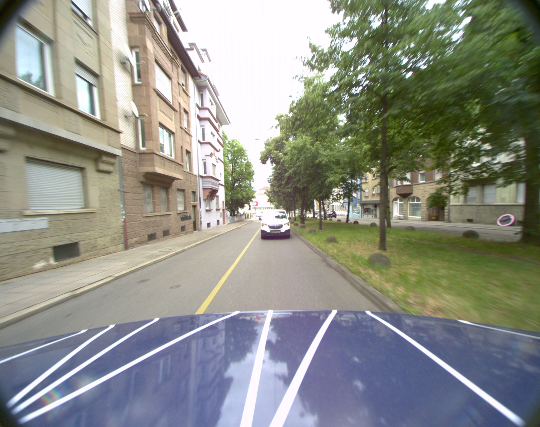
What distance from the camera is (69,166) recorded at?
20.8 ft

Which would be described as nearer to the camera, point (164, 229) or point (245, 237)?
point (164, 229)

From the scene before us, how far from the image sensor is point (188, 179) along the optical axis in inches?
605

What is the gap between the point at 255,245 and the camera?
997 cm

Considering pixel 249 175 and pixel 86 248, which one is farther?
pixel 249 175

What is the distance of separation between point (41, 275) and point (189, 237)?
846cm

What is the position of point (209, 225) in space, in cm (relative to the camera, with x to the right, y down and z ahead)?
(-677, 109, 2081)

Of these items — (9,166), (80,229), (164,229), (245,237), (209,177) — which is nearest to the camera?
(9,166)

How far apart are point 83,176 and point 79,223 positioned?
169cm

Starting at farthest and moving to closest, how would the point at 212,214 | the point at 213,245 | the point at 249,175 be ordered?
the point at 249,175 > the point at 212,214 > the point at 213,245

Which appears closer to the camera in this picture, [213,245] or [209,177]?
[213,245]

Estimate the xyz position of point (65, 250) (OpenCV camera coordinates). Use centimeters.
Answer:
(-689, 116, 637)

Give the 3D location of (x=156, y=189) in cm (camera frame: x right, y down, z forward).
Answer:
(-665, -154, 1105)

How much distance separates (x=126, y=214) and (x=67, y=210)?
231 centimetres

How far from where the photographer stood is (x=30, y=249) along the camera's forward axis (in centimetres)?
525

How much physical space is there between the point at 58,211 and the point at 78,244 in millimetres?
1216

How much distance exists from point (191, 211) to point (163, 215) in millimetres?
4090

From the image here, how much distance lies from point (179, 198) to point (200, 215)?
364cm

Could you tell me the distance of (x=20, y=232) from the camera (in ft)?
16.6

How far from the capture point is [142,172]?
946 cm

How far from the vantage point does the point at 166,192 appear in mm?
12267

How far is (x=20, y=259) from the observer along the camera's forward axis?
504 centimetres

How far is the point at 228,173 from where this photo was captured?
1248 inches
